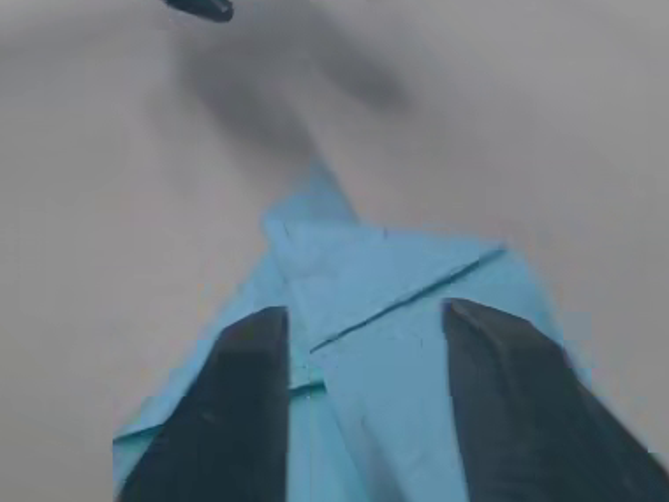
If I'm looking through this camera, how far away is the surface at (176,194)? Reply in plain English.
The surface at (176,194) lies at roughly 19.7 cm from the camera.
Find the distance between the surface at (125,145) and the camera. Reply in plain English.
The surface at (125,145) is at a depth of 21.9 cm.
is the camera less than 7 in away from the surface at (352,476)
yes
